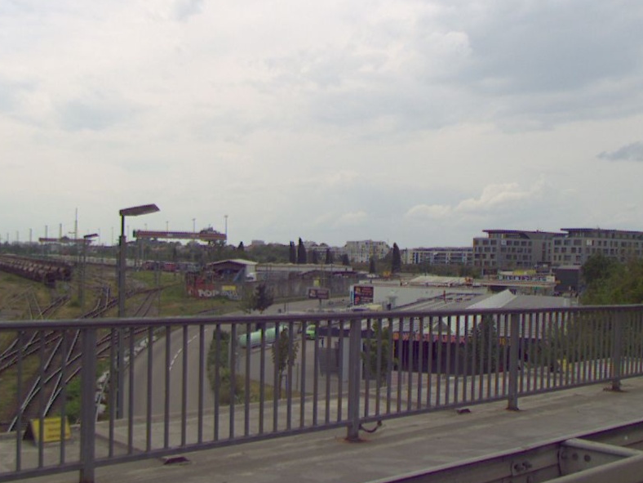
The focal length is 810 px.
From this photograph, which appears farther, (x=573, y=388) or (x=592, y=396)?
(x=573, y=388)

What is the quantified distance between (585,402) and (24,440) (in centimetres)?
3776

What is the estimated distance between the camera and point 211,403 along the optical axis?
169 feet

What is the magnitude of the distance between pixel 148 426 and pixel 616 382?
1460 inches

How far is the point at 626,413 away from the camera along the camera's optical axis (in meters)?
7.89

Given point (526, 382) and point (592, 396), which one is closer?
point (592, 396)

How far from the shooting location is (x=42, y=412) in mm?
47961

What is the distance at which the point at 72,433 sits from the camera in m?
42.1

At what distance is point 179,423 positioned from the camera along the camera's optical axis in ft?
147

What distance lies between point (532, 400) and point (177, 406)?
4377 centimetres

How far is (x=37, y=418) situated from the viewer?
46.0m

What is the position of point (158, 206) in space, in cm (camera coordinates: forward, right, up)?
(1684, -341, 70)

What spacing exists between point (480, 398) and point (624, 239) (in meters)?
22.6

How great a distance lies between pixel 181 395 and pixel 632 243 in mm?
33062

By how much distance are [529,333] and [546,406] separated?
729 mm

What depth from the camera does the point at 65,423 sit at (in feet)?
147

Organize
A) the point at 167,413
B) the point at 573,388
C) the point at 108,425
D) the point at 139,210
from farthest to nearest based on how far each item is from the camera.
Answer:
the point at 167,413, the point at 108,425, the point at 139,210, the point at 573,388

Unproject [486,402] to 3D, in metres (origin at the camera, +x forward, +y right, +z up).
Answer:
(8.27, 1.68, -1.58)

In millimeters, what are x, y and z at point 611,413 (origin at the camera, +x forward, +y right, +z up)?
(7927, 2812, -1611)

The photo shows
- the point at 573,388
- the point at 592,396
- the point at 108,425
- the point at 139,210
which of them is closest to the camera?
the point at 592,396

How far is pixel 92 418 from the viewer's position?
44.0 meters

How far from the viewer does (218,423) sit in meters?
45.5

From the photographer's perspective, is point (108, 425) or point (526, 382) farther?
point (108, 425)
